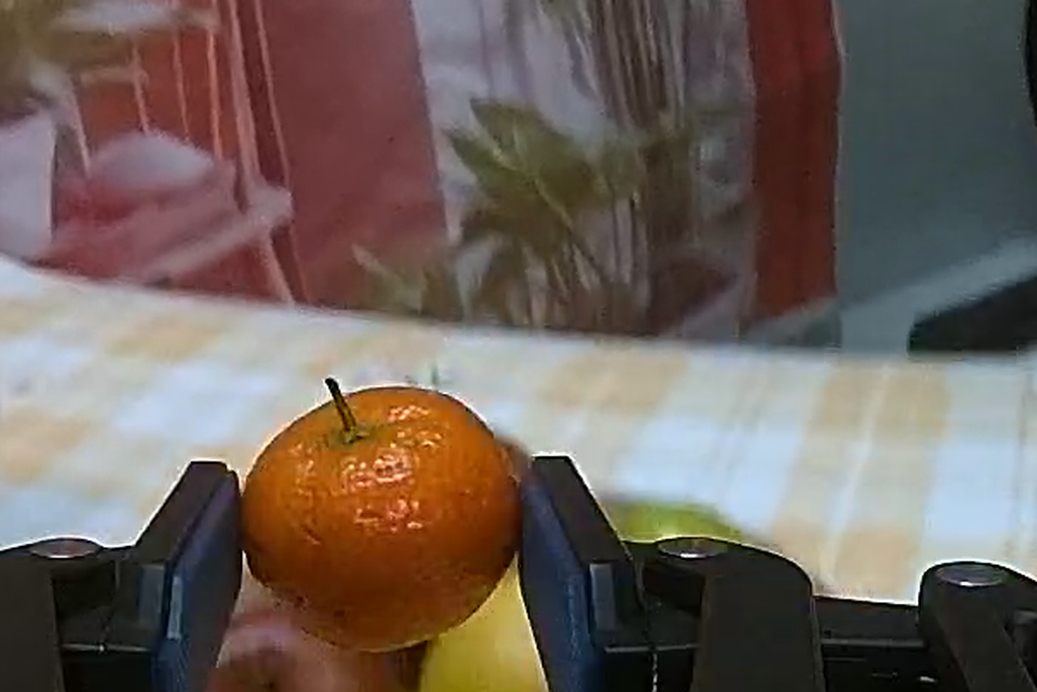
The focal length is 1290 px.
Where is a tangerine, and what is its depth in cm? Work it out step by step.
Position in the image: (375, 513)
Edge pixels: (289, 613), (477, 416)
Apparent span = sqrt((477 - 289)^2 + (613 - 416)^2) = 272 px
Physical span ≈ 3.0 cm
Distance = focal length * physical span / apparent span = 1290 * 3.0 / 272 = 14.2 cm
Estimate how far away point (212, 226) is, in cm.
84.1
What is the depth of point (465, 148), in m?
0.91
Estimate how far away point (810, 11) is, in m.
1.01
